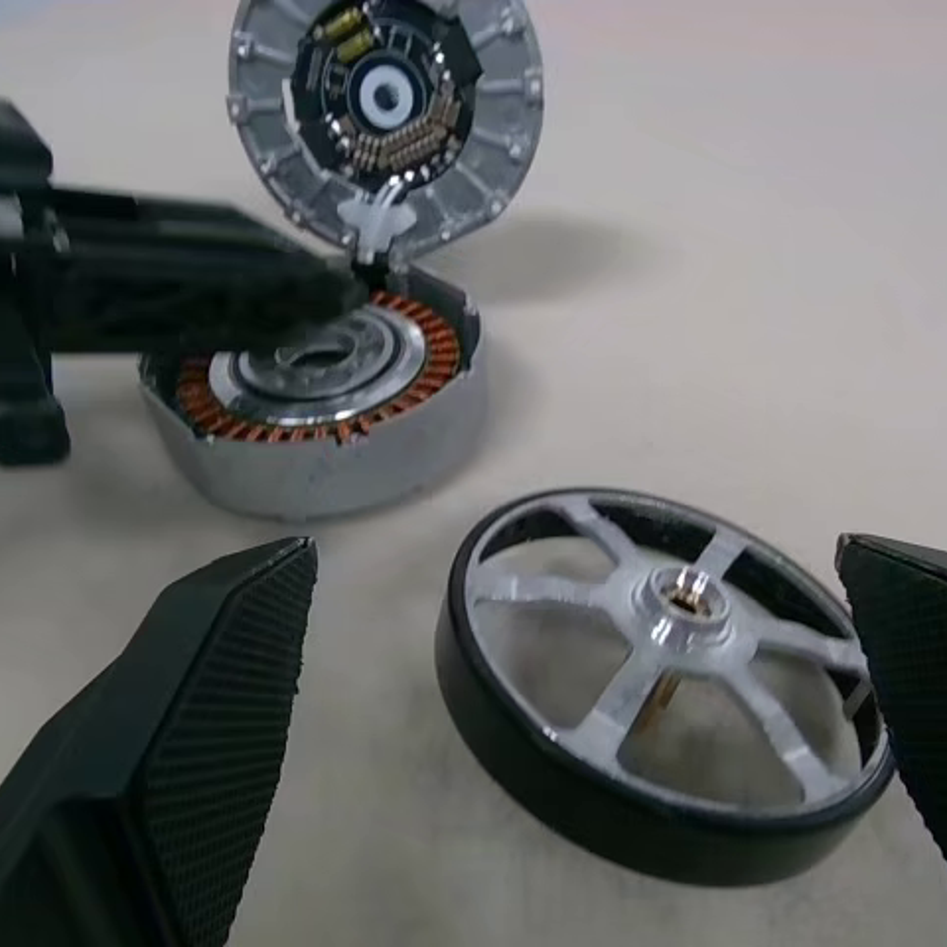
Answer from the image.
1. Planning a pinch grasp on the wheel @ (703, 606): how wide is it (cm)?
7.7
